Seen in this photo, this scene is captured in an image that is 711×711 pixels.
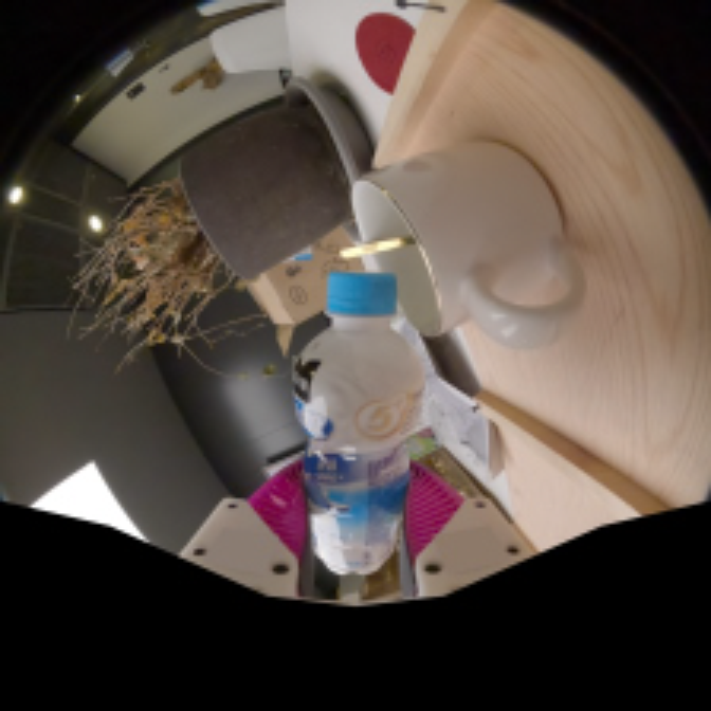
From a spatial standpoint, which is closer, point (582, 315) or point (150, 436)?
point (582, 315)

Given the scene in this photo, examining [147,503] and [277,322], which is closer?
[277,322]

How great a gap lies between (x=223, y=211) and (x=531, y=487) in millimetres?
458

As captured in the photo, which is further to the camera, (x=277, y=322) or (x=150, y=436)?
(x=150, y=436)

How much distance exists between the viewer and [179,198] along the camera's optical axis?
0.879 ft

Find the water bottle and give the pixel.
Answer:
(366, 414)

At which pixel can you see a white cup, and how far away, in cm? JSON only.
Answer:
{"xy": [477, 217], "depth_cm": 8.4}

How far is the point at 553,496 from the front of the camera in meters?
0.197

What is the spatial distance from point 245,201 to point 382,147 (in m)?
0.147

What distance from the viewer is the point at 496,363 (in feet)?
0.777

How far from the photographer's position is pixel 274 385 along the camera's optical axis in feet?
7.985

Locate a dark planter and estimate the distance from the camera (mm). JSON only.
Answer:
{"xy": [261, 185], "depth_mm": 235}

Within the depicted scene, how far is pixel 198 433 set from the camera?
2442 mm

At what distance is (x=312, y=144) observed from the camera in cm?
22.8

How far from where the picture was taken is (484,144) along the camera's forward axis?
0.095 m

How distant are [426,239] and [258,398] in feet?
8.443

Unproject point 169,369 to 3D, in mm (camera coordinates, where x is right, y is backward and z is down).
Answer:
(-1921, -2367, 162)

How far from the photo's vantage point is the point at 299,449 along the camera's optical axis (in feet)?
8.168

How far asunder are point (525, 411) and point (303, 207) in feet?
1.006

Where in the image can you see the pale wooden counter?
(604, 287)

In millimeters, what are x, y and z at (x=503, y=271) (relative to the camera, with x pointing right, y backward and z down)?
(55, -91, -31)
